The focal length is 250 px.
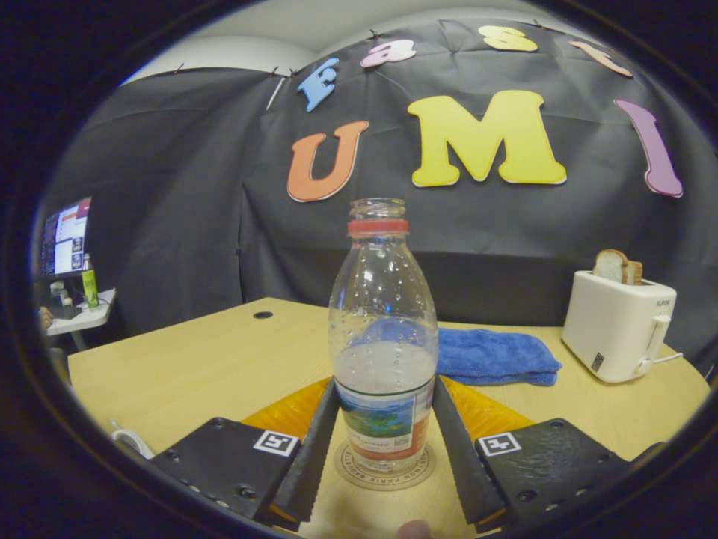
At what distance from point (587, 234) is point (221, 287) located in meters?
1.28

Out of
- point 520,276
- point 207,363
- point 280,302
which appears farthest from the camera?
point 280,302

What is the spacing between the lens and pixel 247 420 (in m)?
0.08

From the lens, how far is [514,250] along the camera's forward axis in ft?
1.37

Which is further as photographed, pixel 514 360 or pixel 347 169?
pixel 347 169

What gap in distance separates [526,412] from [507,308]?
0.31 m

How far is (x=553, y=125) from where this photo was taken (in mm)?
307

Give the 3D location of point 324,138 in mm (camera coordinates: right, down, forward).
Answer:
(-140, -540, 746)

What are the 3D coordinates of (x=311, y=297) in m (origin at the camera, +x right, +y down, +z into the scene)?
(-0.160, 0.105, 0.784)

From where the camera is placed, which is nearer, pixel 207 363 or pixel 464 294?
pixel 207 363

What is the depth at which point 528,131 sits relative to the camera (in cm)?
35.5

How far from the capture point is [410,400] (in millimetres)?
100

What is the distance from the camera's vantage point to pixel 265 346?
44.1 cm

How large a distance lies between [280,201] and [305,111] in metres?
0.51

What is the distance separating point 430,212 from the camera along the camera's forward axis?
0.53 metres

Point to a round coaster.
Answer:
(384,472)

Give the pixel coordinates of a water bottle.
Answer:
[382,336]

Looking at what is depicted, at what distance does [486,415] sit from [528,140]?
591 mm

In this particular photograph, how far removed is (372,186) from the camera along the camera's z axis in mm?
621
